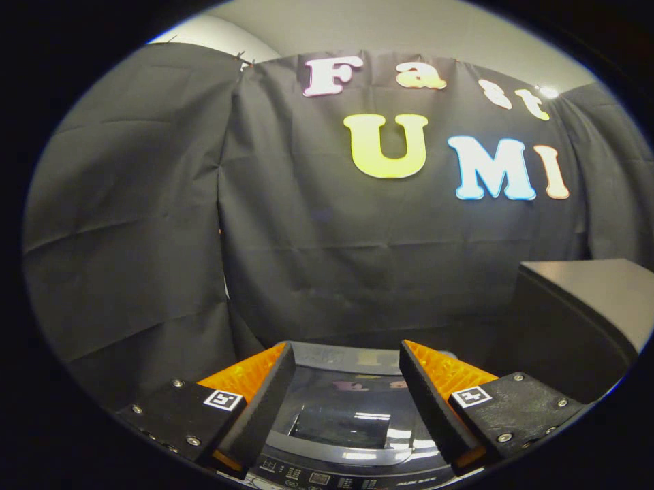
Tell me the distance from the viewpoint to the spot at pixel (469, 203).
A: 1.412 m
B: 2.858 m
C: 0.698 m
D: 5.783 m
C
How far would I have to move to get from the spot at pixel (208, 229) to the spot at pixel (422, 304) in a straight line?
A: 1.188 m
B: 0.836 m
C: 1.687 m
D: 2.396 m
B
Range to the spot at pixel (346, 161)?
A: 0.764 m
B: 1.368 m
A
How far does the spot at pixel (343, 94) lie from the point of view of this shot?
A: 0.288 m
B: 0.181 m
C: 0.729 m
D: 0.458 m
C
Tell me the distance from the viewpoint to the spot at pixel (422, 304).
A: 0.780 m
B: 1.406 m
A
I'd like to know the distance between the spot at pixel (346, 161) and the spot at pixel (163, 292).
A: 0.375 m
B: 0.179 m
C: 0.085 m
D: 0.788 m
D
Depth check: which is nearer the camera, the spot at pixel (163, 292) or the spot at pixel (434, 326)?
A: the spot at pixel (434, 326)
B: the spot at pixel (163, 292)
B
